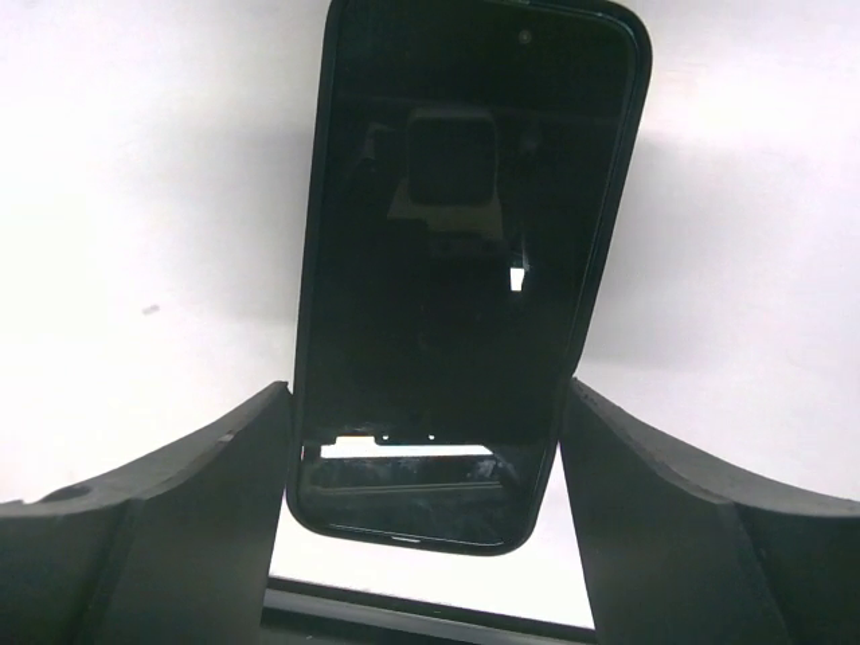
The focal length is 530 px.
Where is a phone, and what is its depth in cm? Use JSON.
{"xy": [479, 120], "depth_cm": 11.8}
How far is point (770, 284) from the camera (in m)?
0.145
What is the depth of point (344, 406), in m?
0.141
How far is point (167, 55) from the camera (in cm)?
14.3
